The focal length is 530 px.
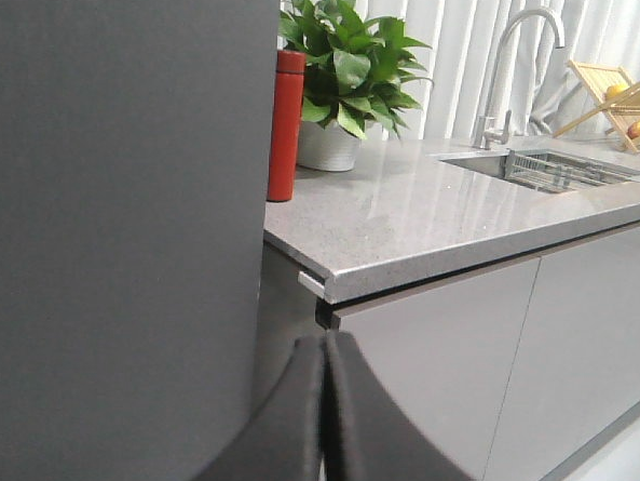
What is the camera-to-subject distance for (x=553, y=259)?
38.67 inches

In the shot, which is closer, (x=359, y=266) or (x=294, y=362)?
(x=294, y=362)

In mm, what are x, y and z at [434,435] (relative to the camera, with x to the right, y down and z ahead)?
(199, 337, 934)

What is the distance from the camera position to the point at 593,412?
4.662 ft

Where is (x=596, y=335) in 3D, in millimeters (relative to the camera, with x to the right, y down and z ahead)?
(643, 220, 1241)

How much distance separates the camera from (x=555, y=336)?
110.7 centimetres

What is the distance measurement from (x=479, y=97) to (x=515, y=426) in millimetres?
1004

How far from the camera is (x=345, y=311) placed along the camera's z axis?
0.679 meters

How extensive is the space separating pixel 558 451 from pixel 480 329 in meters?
0.677

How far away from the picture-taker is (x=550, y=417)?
1.246 m

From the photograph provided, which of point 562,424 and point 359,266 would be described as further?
point 562,424

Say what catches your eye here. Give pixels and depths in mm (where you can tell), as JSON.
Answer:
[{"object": "red bottle", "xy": [286, 127], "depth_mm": 815}, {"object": "grey counter", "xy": [440, 214]}]

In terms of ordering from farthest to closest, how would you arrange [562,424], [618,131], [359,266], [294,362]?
[618,131] → [562,424] → [359,266] → [294,362]

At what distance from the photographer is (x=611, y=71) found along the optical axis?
2019 mm

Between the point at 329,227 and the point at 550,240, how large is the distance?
435mm

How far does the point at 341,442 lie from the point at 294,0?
1.084 m

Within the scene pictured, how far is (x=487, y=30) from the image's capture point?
5.146 feet

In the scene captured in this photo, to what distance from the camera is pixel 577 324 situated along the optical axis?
1.158 metres
